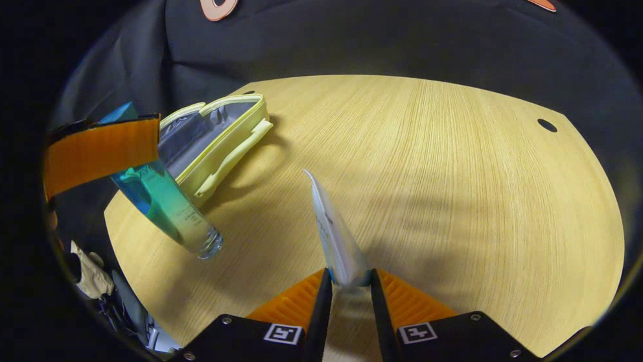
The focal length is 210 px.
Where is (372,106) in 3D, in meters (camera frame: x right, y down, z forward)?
(0.096, -0.166, 0.378)

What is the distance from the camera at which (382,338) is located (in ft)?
0.21

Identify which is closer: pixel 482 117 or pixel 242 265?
pixel 242 265

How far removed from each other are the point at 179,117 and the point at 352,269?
0.66m

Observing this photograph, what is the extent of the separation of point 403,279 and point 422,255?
0.03 metres

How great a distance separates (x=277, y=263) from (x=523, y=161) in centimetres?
36.6

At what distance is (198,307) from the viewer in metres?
0.17

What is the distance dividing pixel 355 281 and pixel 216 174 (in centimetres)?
23.9

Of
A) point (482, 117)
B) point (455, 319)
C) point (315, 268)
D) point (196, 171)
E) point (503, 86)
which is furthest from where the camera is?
point (503, 86)

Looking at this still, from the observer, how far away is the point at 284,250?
209 mm

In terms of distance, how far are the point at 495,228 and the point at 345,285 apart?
17.1 centimetres

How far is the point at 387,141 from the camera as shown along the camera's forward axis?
0.964 feet

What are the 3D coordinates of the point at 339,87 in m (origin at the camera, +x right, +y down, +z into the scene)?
(0.041, -0.265, 0.478)

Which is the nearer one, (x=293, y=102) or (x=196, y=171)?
(x=196, y=171)

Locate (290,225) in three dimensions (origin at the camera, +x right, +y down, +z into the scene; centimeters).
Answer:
(-3.5, 5.6, 23.0)

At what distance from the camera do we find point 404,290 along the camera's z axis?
0.10 metres

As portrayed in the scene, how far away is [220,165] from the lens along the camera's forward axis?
27.7cm

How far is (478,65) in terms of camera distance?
0.32m

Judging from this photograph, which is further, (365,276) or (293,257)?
(293,257)

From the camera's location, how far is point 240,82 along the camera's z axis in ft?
2.29

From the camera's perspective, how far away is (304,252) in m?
0.20

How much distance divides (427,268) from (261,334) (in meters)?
0.16

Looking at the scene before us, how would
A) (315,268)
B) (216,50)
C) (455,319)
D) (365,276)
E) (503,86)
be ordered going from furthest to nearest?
(216,50), (503,86), (315,268), (365,276), (455,319)
